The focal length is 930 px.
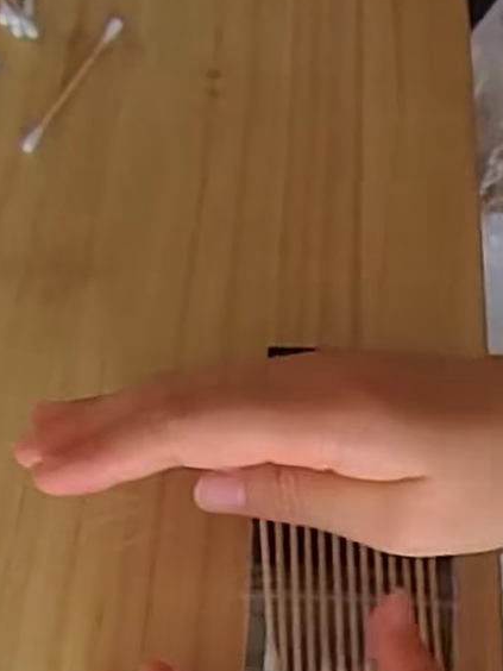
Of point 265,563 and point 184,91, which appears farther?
point 184,91

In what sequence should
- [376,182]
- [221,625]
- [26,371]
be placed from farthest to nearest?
[376,182] > [26,371] > [221,625]

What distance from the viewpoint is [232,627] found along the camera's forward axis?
282 millimetres

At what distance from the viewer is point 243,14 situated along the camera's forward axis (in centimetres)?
39.1

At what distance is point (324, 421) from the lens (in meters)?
0.238

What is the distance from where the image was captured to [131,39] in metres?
0.383

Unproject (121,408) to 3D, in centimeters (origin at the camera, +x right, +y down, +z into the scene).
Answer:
(-3.7, 2.1, 26.5)

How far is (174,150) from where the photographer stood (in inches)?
14.20

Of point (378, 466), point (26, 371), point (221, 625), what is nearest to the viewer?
point (378, 466)

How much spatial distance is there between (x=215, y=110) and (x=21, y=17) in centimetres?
8.9

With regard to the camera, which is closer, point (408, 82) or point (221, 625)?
point (221, 625)

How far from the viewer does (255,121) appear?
0.369 metres

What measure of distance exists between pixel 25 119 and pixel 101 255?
0.228ft

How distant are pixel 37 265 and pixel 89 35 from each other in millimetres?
110

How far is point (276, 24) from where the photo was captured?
1.287ft

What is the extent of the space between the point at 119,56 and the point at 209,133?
0.054 meters

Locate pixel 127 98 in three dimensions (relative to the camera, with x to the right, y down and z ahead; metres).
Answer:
(-0.049, -0.093, 0.370)

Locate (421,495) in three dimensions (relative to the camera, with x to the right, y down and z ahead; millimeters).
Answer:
(43, 41, 240)

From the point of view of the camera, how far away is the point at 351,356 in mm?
265

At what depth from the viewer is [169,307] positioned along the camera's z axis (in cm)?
33.2

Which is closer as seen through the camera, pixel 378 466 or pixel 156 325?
pixel 378 466

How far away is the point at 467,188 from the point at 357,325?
0.239 feet
